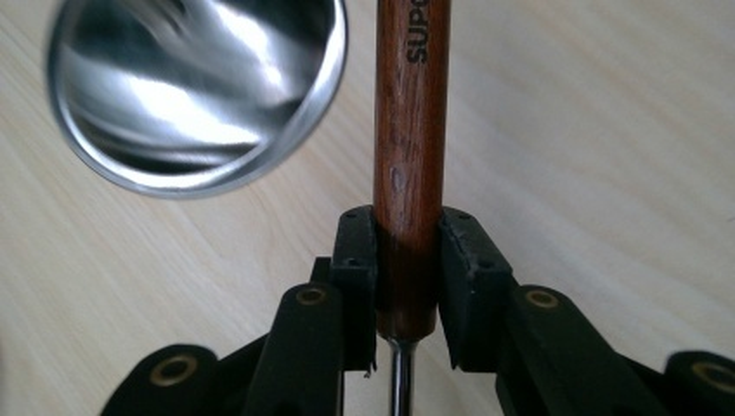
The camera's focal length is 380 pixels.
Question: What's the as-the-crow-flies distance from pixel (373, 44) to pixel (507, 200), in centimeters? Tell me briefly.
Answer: Straight-line distance, pixel (373, 44) to pixel (507, 200): 9 cm.

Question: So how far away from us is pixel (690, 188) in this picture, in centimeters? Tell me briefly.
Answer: Measured from the camera, pixel (690, 188) is 15 cm away.

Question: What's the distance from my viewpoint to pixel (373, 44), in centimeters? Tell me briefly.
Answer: The picture puts pixel (373, 44) at a depth of 17 cm.

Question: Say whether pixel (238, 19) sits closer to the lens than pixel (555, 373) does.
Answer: no

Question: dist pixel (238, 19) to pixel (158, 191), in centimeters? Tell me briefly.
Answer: The distance separating pixel (238, 19) and pixel (158, 191) is roughly 9 cm.

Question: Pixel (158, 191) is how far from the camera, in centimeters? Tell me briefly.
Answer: Judging by eye, pixel (158, 191) is 17 cm from the camera.

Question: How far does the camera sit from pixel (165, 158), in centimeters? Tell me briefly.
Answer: The range from the camera to pixel (165, 158) is 17 cm.

